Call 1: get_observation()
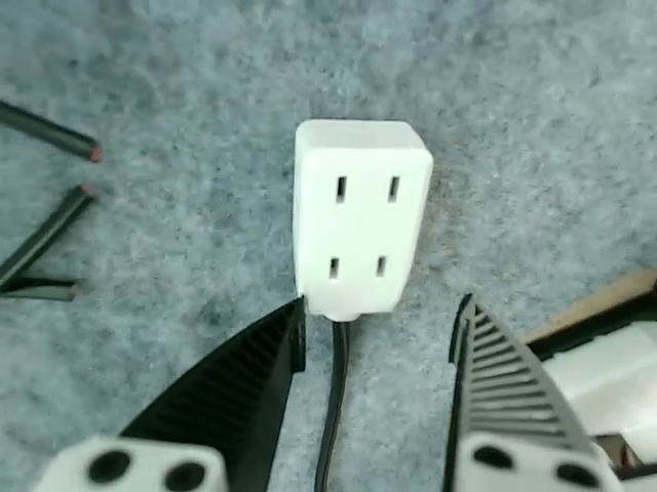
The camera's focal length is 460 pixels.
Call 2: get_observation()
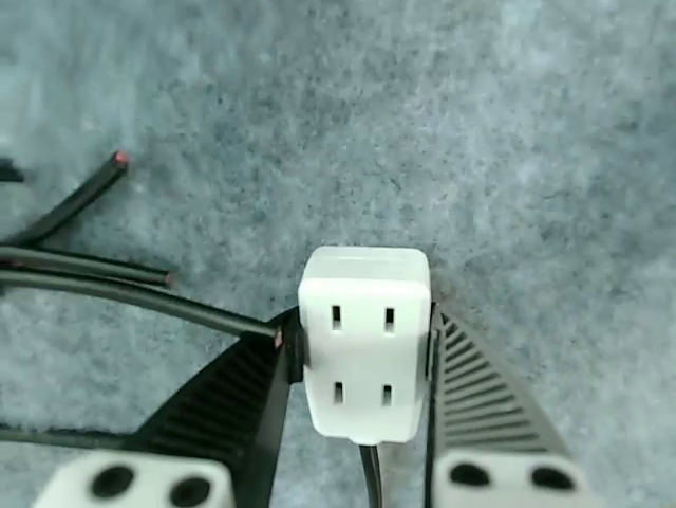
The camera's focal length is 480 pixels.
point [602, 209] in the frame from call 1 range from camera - 141 mm.
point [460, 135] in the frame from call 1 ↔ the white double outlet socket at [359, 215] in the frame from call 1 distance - 38 mm.
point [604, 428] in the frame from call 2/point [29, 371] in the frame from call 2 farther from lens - Point [604, 428] in the frame from call 2.
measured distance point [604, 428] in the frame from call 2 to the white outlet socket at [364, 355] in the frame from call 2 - 83 mm.
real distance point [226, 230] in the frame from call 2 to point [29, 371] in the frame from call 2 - 65 mm.
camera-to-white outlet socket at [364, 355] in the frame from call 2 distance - 115 mm.
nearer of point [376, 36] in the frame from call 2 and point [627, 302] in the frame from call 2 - Point [376, 36] in the frame from call 2.
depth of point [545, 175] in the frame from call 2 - 100 mm.
